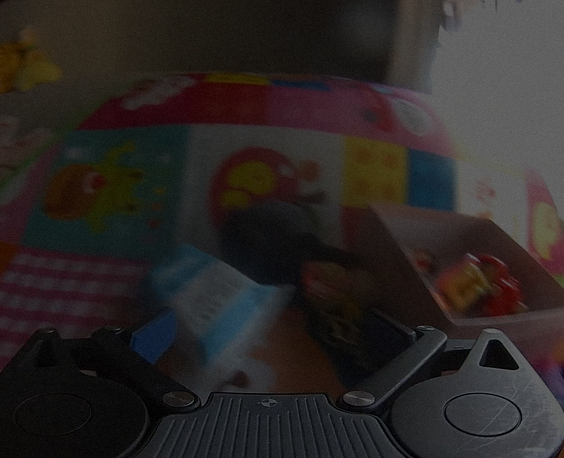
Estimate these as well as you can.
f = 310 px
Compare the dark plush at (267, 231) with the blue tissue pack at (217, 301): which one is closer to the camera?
blue tissue pack
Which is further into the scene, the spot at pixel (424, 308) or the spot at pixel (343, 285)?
spot at pixel (343, 285)
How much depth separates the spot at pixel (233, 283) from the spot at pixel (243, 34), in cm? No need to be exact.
79
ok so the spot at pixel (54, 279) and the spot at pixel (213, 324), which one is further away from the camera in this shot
spot at pixel (54, 279)
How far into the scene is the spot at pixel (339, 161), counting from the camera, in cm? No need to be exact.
39
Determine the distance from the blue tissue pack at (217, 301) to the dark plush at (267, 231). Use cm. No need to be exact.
8
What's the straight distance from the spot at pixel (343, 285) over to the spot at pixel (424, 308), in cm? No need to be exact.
9
